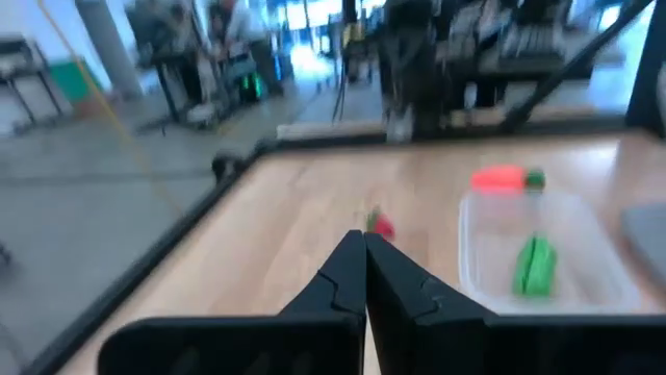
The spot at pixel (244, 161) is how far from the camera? 0.70 m
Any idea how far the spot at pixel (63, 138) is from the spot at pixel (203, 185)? 3.70 m
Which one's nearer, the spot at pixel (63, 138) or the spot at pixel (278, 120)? the spot at pixel (278, 120)
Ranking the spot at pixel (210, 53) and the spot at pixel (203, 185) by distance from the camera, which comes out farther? the spot at pixel (210, 53)
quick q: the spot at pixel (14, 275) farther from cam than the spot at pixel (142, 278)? yes
